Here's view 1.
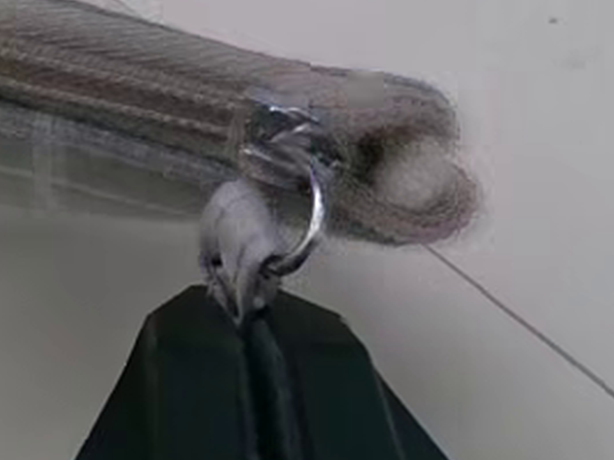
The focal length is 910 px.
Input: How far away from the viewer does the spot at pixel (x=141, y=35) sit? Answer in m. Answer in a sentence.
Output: The spot at pixel (x=141, y=35) appears at a camera distance of 0.090 m.
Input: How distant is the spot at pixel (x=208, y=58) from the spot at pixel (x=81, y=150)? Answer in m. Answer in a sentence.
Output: The spot at pixel (x=208, y=58) lies at a distance from the spot at pixel (x=81, y=150) of about 0.016 m.
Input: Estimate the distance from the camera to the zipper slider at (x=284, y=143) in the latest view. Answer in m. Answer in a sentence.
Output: In camera coordinates, the zipper slider at (x=284, y=143) in the latest view has a depth of 0.089 m.
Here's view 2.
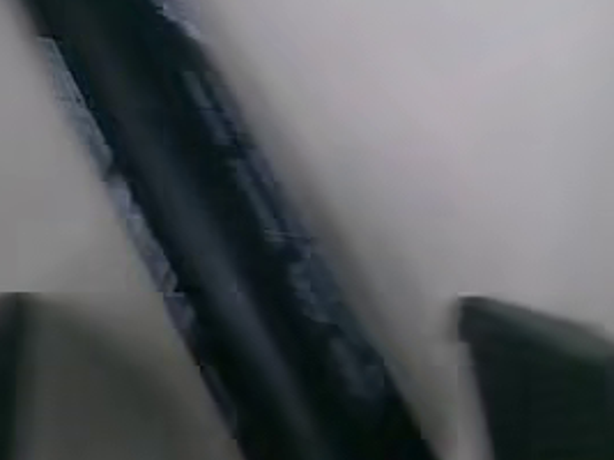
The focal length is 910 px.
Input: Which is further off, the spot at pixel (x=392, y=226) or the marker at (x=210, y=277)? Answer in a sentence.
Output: Seen from the camera, of the spot at pixel (x=392, y=226) and the marker at (x=210, y=277) the further one is the spot at pixel (x=392, y=226).
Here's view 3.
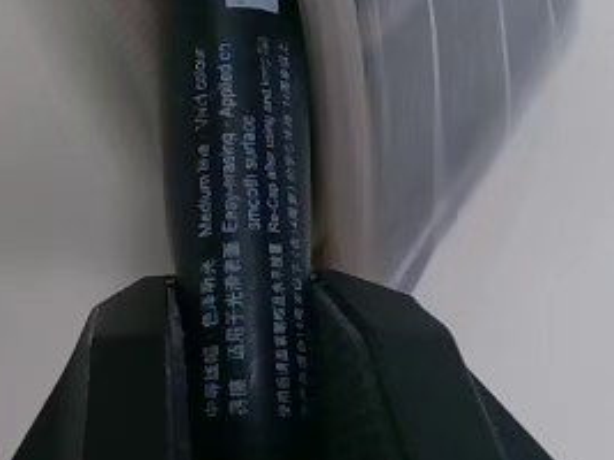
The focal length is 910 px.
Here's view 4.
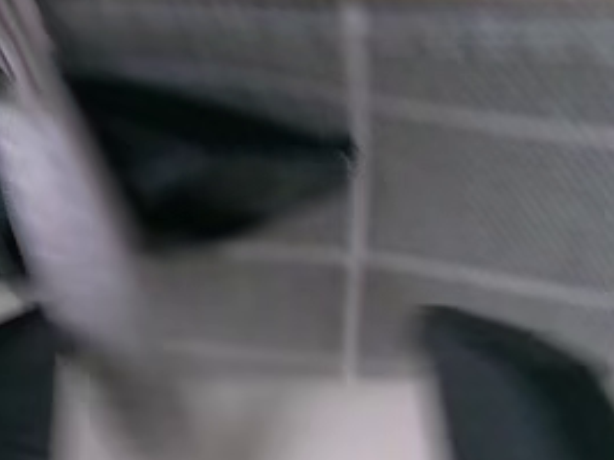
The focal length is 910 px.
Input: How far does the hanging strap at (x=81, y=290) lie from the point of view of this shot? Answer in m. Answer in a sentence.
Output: The z-distance from the camera to the hanging strap at (x=81, y=290) is 0.097 m.
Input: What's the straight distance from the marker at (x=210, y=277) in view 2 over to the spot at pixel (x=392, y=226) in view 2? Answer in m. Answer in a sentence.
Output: distance from the marker at (x=210, y=277) in view 2 to the spot at pixel (x=392, y=226) in view 2 is roughly 0.030 m
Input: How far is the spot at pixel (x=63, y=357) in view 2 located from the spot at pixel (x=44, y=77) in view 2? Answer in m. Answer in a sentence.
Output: The straight-line distance between the spot at pixel (x=63, y=357) in view 2 and the spot at pixel (x=44, y=77) in view 2 is 0.039 m.
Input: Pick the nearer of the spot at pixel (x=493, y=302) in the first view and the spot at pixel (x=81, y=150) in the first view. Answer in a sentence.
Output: Of the spot at pixel (x=81, y=150) in the first view and the spot at pixel (x=493, y=302) in the first view, the one nearer the lens is the spot at pixel (x=81, y=150) in the first view.
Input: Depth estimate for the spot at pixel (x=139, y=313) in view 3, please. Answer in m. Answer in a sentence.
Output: From where the picture was taken, the spot at pixel (x=139, y=313) in view 3 is about 0.083 m away.
